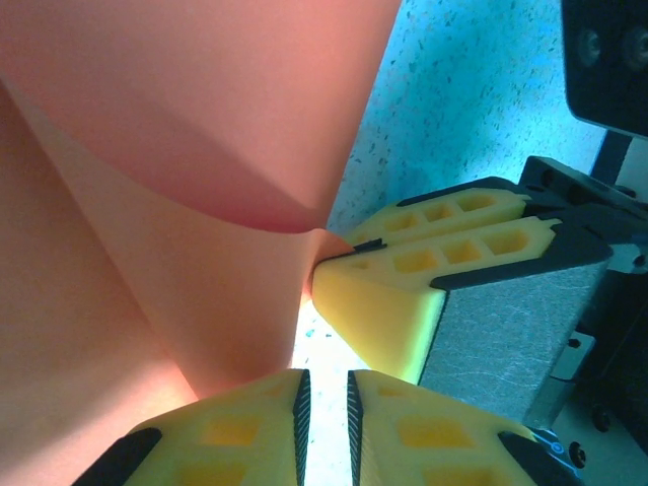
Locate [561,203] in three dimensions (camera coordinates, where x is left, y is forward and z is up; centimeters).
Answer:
(-6.9, 11.3, 1.1)

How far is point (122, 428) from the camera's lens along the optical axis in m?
0.091

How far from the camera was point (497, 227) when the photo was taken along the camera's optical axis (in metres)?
0.106

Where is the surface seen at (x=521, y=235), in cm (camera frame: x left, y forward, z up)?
(-5.1, 10.2, 0.2)

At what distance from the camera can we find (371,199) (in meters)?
0.137

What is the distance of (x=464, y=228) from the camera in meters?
0.113

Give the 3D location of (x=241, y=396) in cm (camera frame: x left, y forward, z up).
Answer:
(1.6, 7.5, -2.9)

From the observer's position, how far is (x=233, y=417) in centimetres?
7.1

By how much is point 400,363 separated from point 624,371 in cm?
5.9

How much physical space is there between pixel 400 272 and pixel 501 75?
13.6cm

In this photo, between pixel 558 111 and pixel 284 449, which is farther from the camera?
pixel 558 111

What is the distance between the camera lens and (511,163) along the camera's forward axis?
240 mm

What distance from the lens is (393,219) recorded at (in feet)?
0.417

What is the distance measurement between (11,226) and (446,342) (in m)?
0.090

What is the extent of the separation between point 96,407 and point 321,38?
99 millimetres

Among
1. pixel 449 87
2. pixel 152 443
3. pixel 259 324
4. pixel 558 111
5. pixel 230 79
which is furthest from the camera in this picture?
pixel 558 111

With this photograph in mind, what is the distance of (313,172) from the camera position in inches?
4.34

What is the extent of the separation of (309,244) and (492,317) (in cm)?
5.0

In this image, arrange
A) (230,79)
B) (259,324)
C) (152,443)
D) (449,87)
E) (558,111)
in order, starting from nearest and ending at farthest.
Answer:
(152,443)
(230,79)
(259,324)
(449,87)
(558,111)

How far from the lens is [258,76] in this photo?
0.283ft

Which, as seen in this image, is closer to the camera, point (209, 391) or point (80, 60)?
point (80, 60)

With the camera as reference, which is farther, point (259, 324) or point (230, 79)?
point (259, 324)
